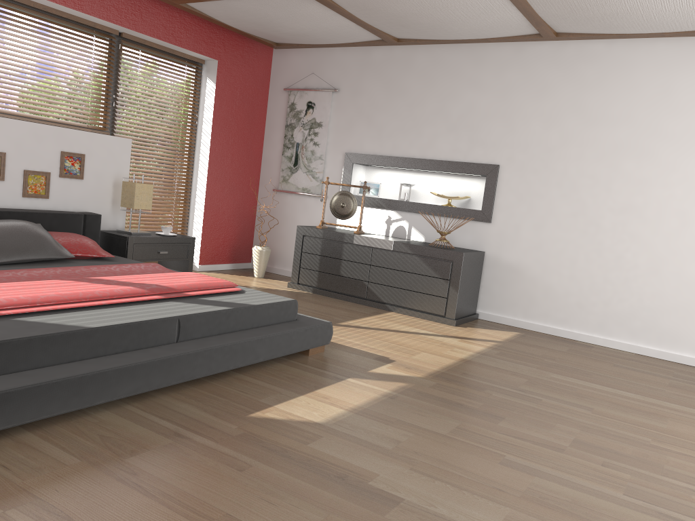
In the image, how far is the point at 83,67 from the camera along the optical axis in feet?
16.2

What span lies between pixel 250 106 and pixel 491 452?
491cm

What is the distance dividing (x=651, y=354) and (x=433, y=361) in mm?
2031

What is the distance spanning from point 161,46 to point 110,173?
1.37 meters

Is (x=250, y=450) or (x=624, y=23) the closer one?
(x=250, y=450)

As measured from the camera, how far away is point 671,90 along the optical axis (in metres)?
4.54

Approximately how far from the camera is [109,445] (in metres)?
2.09

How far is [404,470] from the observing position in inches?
85.7

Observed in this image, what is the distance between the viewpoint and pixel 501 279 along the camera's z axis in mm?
5277

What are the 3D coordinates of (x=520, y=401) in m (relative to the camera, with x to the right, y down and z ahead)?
(0.90, 0.74, 3.14)

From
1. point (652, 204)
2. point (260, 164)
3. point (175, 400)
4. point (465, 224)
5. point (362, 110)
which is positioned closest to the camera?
point (175, 400)

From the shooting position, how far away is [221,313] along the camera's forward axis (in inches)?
119

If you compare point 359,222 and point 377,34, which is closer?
point 377,34

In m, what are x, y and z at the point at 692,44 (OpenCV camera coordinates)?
(2.55, -1.60, 4.46)

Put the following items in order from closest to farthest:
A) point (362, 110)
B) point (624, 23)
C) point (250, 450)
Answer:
point (250, 450) → point (624, 23) → point (362, 110)

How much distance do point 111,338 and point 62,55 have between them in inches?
128

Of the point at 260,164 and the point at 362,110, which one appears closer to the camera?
the point at 362,110

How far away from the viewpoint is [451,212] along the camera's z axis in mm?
5483

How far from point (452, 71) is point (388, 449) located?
404 centimetres

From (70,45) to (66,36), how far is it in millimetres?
107

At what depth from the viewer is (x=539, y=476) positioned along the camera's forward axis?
2.26 metres

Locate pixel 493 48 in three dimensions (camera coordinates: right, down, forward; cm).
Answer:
(127, -185, 526)

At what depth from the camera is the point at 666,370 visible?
14.0 ft
